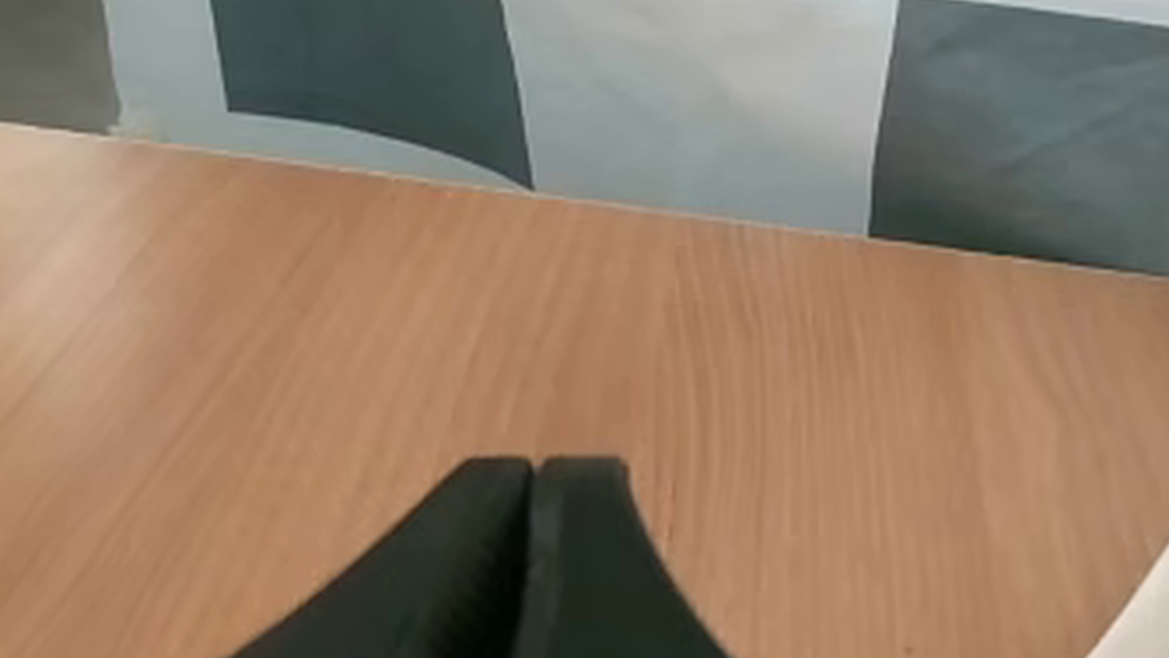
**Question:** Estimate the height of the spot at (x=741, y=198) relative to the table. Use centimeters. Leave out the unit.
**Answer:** 0

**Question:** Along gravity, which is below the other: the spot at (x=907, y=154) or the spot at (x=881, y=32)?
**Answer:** spot at (x=907, y=154)

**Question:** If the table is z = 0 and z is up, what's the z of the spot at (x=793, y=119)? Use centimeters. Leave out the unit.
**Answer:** 3

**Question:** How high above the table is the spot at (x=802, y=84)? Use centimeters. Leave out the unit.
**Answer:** 4

